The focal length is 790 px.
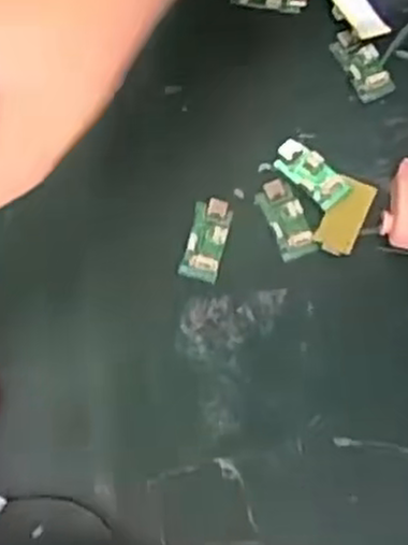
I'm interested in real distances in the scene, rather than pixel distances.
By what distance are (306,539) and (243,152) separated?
0.490ft

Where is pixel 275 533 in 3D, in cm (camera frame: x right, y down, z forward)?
(2.5, 9.3, 28.8)

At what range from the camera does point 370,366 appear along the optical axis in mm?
303

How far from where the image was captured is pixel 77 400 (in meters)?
0.295

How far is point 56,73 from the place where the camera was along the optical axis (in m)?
0.205

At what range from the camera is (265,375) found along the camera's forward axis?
0.301 m

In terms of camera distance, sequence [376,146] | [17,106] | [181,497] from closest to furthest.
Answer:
[17,106]
[181,497]
[376,146]

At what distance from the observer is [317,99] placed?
33.0 centimetres

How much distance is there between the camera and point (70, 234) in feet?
1.017

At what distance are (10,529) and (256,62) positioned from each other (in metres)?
0.210

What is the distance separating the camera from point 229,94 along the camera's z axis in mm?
331

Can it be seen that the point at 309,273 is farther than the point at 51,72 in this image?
Yes

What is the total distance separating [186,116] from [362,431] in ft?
0.467

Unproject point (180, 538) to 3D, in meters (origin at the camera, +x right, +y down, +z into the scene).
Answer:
(-0.009, 0.095, 0.286)

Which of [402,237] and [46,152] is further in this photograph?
[402,237]

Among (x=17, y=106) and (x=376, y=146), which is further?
(x=376, y=146)

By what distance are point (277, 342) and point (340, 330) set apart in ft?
0.079

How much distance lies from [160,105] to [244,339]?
10.3 centimetres

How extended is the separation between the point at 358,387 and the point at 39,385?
0.392 ft

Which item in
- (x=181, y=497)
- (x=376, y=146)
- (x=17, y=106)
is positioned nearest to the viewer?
(x=17, y=106)

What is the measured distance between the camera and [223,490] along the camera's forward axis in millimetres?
292

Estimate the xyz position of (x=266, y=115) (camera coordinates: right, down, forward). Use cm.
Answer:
(2.6, -6.5, 32.8)

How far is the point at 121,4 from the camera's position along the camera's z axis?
0.221 meters
